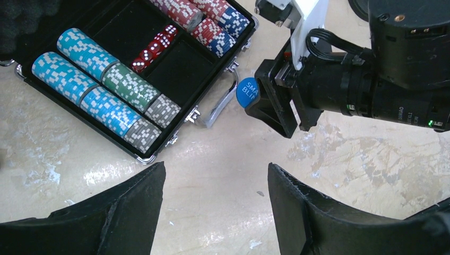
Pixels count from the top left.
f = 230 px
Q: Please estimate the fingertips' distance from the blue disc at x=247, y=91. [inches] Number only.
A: 7.6
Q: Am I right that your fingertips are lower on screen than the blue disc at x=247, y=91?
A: yes
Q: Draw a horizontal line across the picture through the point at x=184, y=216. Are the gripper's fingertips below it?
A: no
